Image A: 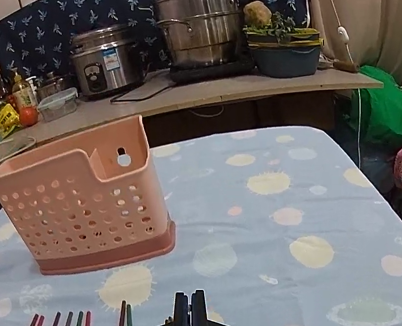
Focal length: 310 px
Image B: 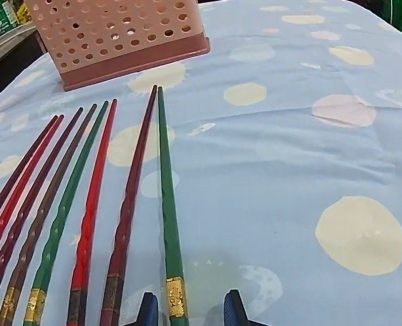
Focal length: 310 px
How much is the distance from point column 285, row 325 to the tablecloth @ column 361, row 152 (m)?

0.118 m

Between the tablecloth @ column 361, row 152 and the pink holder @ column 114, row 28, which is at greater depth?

The pink holder

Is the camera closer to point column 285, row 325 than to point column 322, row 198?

Yes

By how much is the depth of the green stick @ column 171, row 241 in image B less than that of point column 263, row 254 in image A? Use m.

0.155 m

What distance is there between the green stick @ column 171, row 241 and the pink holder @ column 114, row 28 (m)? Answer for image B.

0.258 m

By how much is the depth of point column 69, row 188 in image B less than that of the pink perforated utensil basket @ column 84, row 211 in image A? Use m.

0.109 m

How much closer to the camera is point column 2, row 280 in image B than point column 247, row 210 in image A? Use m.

0.224 m

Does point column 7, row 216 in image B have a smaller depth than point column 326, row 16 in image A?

Yes

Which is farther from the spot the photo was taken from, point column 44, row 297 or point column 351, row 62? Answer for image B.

Point column 351, row 62

